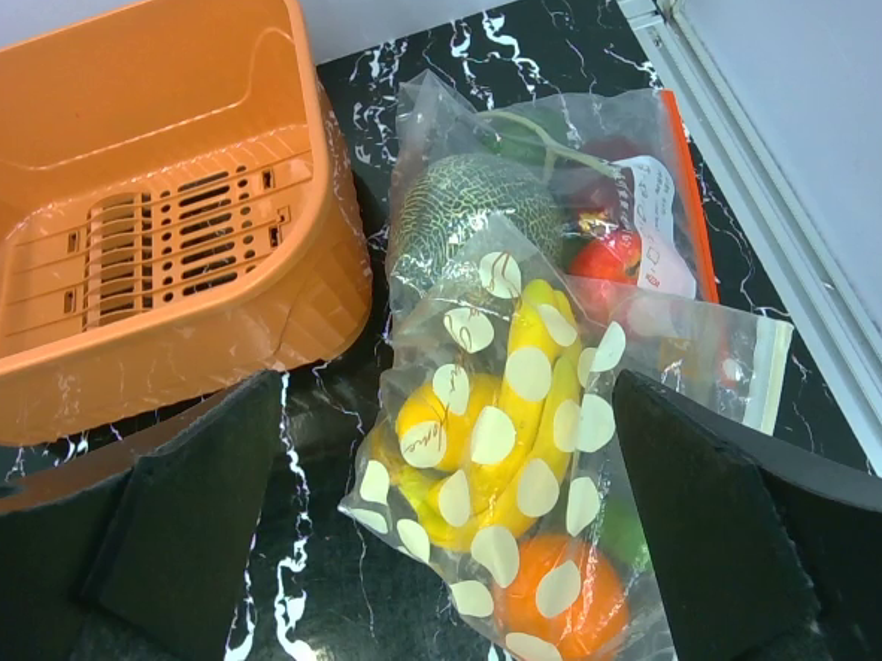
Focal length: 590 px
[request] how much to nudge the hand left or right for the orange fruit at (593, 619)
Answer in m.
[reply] 0.074 m right
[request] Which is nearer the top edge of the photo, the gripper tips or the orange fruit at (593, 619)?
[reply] the gripper tips
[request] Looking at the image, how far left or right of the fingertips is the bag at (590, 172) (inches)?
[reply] 3.8 in right
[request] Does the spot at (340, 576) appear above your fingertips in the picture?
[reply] no
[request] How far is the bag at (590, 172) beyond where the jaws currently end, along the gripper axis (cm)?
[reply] 24.6 cm
